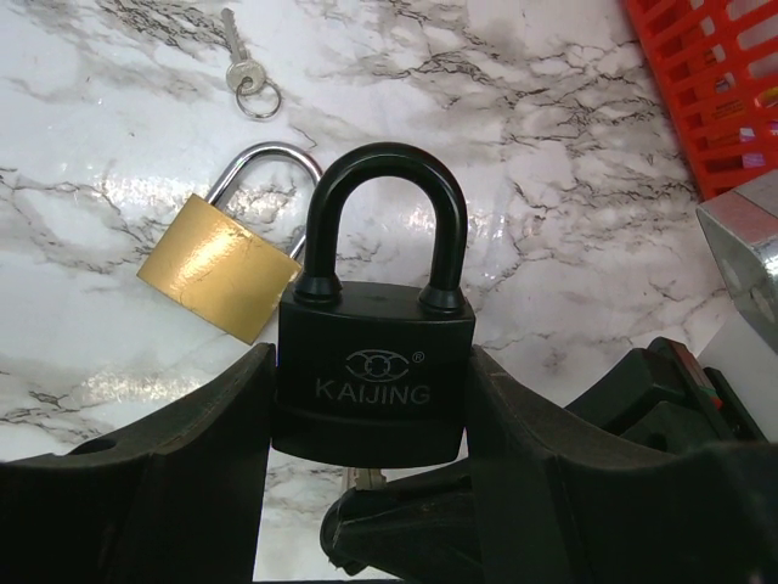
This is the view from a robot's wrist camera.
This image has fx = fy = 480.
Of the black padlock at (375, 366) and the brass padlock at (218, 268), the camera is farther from the brass padlock.
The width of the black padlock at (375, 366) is 0.051 metres.
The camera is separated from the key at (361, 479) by 0.174 metres.
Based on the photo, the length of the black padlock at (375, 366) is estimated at 0.087 metres.
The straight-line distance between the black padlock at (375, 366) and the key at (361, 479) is 0.070 metres.
